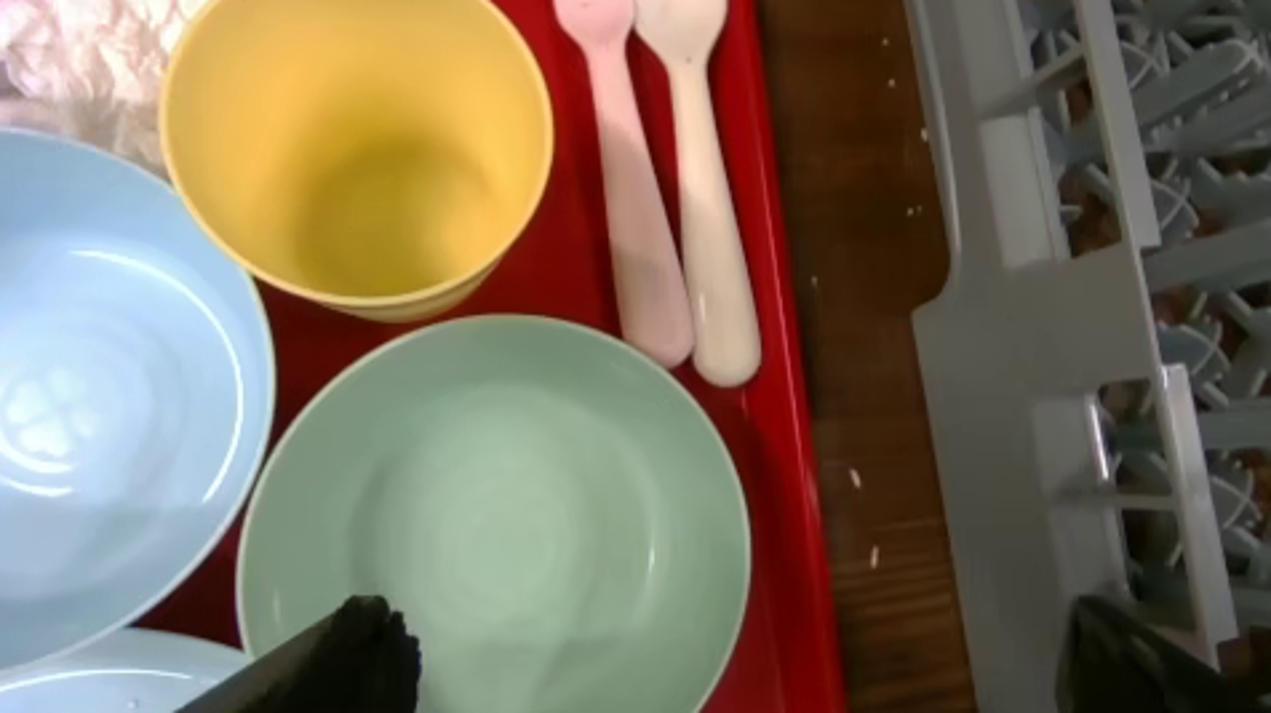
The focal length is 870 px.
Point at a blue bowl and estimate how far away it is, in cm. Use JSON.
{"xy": [76, 324], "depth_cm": 22.8}
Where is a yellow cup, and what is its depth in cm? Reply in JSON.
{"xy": [353, 89], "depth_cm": 22.6}
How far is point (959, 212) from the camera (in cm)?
27.5
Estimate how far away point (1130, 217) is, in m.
0.212
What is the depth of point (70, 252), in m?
0.229
